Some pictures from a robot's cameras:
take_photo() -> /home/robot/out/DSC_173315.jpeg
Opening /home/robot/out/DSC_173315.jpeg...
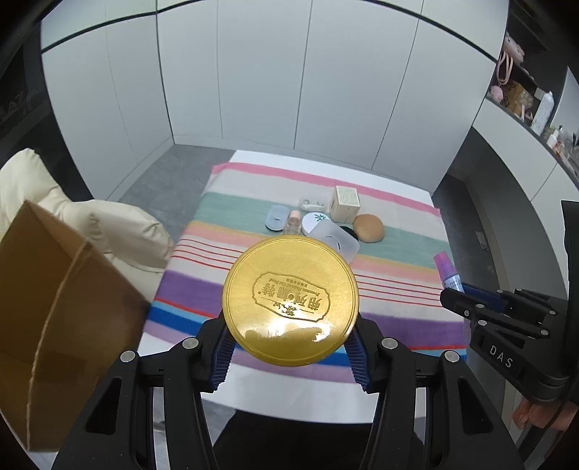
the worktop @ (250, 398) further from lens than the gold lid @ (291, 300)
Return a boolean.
True

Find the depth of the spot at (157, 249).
0.341 metres.

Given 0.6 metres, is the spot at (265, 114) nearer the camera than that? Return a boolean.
False

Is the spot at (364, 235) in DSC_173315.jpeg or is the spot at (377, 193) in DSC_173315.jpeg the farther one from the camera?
The spot at (377, 193) in DSC_173315.jpeg.

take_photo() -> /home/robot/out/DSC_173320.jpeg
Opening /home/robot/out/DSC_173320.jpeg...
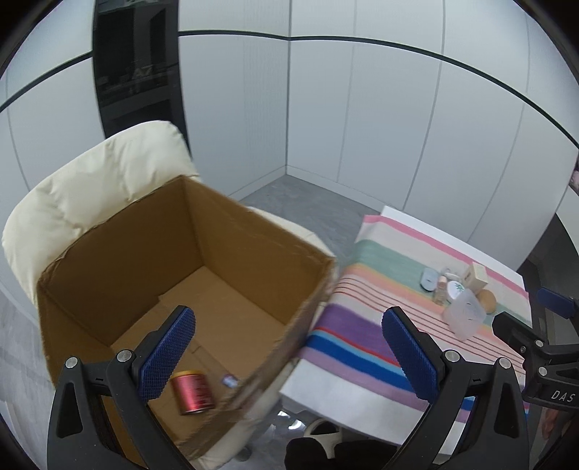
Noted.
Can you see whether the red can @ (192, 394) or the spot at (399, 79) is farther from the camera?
The spot at (399, 79).

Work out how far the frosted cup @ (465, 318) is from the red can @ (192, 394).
0.464 metres.

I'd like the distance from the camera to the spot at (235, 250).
0.333 metres.

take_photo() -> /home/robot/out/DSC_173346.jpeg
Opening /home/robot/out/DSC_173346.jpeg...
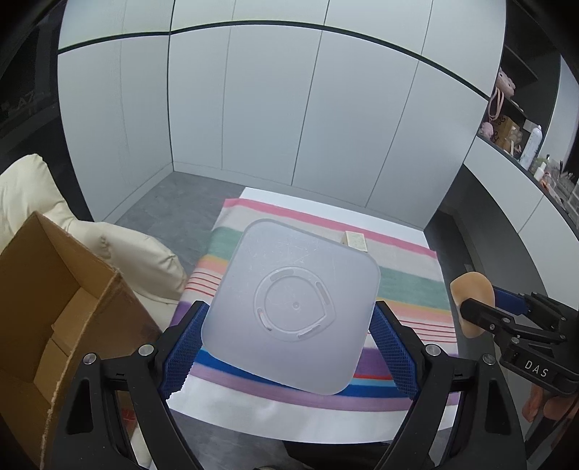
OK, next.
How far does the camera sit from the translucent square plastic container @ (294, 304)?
0.106 metres.

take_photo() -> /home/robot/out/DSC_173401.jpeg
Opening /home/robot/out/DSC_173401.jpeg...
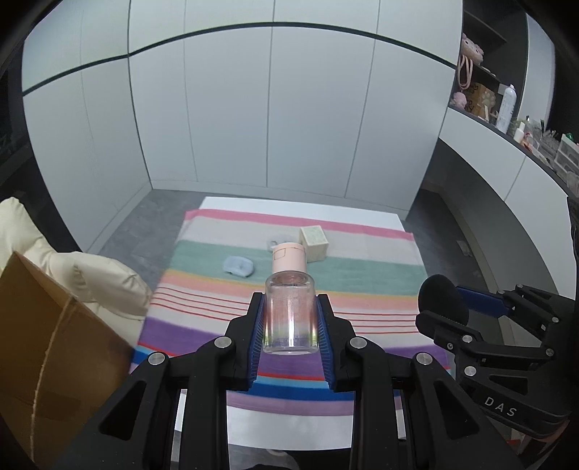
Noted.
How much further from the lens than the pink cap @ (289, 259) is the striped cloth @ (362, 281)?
0.288 metres.

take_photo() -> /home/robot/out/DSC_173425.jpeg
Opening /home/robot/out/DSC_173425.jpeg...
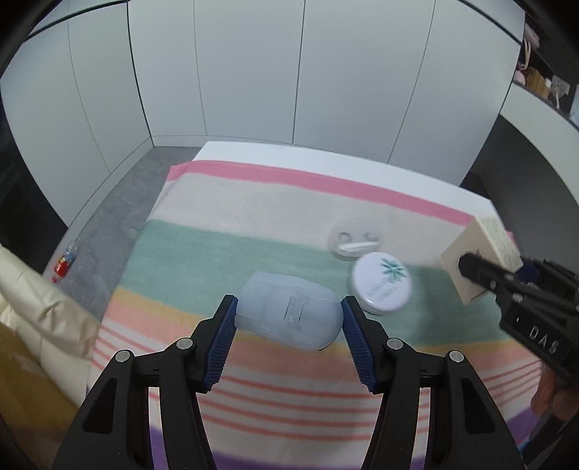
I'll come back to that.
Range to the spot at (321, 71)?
0.665 metres.

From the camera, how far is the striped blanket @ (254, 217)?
0.222 metres.

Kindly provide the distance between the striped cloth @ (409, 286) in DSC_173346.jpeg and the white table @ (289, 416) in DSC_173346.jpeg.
0.357 metres.

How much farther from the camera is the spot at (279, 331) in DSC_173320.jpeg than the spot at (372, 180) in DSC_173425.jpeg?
0.093 metres.

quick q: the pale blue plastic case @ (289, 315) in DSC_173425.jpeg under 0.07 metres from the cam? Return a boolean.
False

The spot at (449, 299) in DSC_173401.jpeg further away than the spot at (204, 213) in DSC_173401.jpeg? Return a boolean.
False

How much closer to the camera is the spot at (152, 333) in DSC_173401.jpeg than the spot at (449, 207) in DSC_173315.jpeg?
0.910 metres.

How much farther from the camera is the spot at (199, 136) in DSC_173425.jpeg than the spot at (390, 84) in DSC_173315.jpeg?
0.281 metres.

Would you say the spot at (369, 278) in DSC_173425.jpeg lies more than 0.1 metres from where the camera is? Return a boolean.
True

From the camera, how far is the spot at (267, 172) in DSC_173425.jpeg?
0.266 metres.

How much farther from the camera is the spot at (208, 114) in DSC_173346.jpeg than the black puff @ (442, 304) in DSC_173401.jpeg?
0.946 metres.

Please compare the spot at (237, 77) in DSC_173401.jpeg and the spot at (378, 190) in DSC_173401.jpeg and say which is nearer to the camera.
The spot at (237, 77) in DSC_173401.jpeg.

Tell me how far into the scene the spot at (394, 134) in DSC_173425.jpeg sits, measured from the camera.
0.809 metres.

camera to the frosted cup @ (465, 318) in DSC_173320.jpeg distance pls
0.292 metres.

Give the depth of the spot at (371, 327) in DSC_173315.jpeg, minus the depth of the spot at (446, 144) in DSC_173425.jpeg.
-0.656 metres.

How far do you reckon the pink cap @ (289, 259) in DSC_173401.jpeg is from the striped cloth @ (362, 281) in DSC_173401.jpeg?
0.328 metres.

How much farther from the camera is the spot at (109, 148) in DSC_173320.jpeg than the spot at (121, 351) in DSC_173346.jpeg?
0.151 metres.

